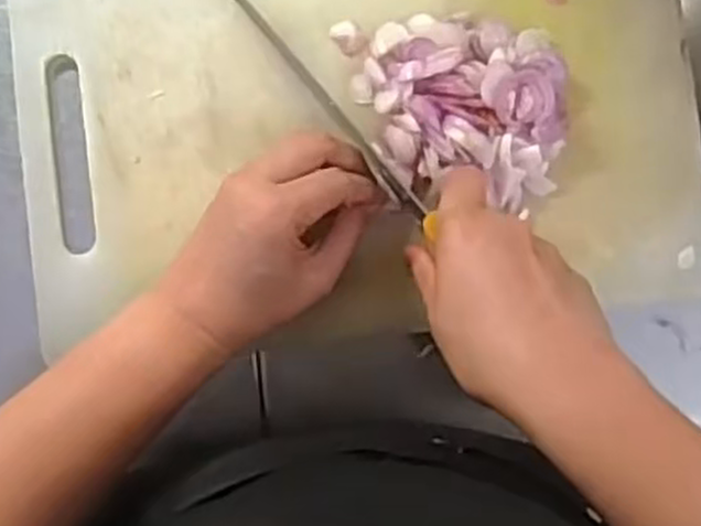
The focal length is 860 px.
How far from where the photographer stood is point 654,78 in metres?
0.51

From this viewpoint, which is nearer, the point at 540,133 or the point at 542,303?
the point at 542,303

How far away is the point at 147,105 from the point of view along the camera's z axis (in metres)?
0.50

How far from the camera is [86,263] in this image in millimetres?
502

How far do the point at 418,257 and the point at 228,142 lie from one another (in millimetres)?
131

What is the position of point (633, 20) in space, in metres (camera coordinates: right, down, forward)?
(0.163, -0.142, 0.512)

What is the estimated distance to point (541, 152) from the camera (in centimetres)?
49.7

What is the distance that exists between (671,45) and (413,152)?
0.16m

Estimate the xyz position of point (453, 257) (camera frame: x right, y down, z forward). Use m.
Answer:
(0.050, -0.004, 0.434)

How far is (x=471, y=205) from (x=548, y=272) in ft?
0.17

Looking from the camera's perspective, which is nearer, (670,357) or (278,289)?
(278,289)

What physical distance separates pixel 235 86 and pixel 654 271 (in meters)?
0.26

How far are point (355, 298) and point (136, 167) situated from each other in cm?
15.2

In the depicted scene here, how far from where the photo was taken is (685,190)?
515 mm

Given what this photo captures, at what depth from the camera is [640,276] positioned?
0.51 meters

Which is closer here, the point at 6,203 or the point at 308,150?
the point at 308,150

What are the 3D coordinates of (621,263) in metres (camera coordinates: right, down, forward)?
(0.150, -0.001, 0.505)

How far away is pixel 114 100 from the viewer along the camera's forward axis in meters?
0.50

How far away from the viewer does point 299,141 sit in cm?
45.0

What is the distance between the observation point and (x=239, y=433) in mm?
509

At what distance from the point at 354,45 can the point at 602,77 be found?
14.4 cm
